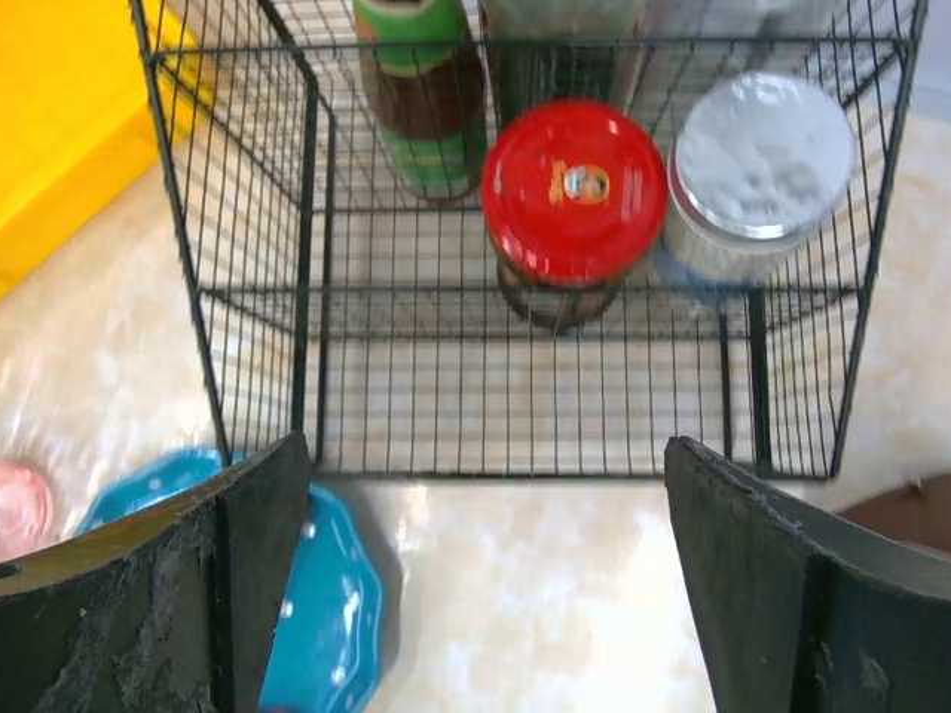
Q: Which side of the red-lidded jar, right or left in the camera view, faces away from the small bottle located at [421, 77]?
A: right
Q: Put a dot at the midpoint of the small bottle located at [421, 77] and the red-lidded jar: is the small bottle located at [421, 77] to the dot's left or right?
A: left
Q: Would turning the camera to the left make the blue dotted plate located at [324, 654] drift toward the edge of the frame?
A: no
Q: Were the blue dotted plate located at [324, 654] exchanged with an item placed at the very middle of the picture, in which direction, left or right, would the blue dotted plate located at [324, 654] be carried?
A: right
